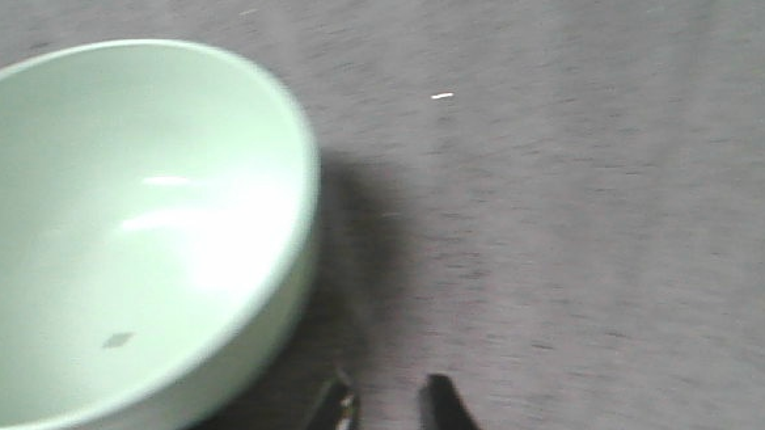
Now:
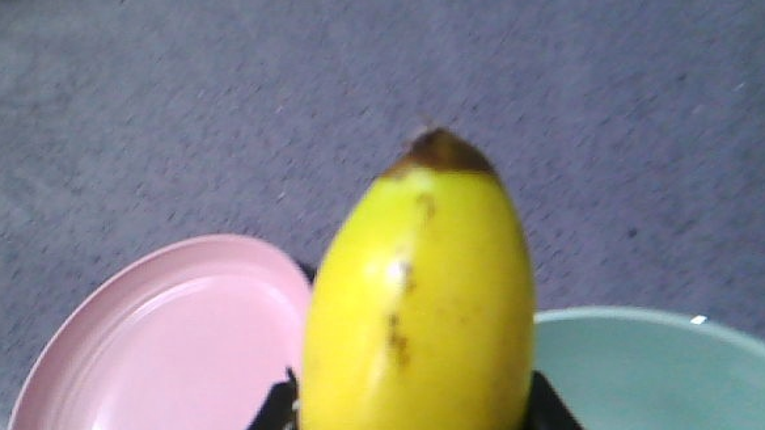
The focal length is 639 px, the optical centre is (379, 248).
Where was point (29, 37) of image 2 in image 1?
out of view
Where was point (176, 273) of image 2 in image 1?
out of view
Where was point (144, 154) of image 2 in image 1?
out of view
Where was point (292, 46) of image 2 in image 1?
out of view
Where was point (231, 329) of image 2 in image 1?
out of view
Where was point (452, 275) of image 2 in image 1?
out of view
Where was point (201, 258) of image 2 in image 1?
out of view
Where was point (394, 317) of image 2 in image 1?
out of view
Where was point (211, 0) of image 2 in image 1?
out of view
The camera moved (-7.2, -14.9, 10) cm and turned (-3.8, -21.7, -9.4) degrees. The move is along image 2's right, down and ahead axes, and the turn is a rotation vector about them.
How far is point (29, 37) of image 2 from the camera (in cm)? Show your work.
Match in image 1: out of view, so can't triangulate
Estimated depth ≈ 80.2 cm
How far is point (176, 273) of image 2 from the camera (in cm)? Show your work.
Match in image 1: out of view, so can't triangulate
Estimated depth ≈ 42.9 cm
